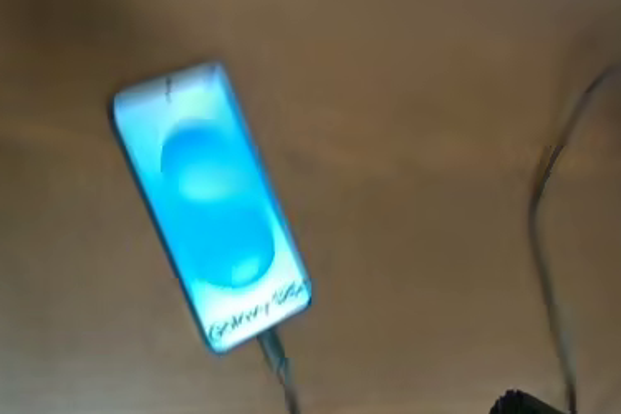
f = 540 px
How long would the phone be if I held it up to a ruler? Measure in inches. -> About 6.3 inches
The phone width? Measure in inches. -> About 2.9 inches
